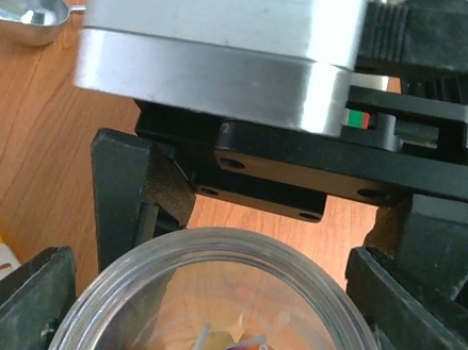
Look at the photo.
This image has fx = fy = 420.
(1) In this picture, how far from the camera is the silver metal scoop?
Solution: 14.4 in
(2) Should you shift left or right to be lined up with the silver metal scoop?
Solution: left
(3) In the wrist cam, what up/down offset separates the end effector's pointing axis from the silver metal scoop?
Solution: up: 0.4 in
